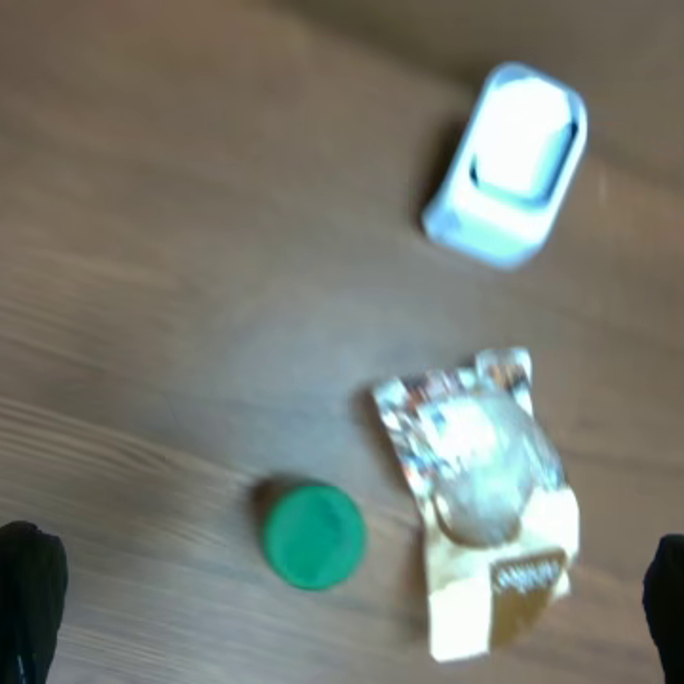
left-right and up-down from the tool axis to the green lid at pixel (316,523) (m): 0.021 to the left, 0.203 down
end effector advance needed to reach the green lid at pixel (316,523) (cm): 23.1
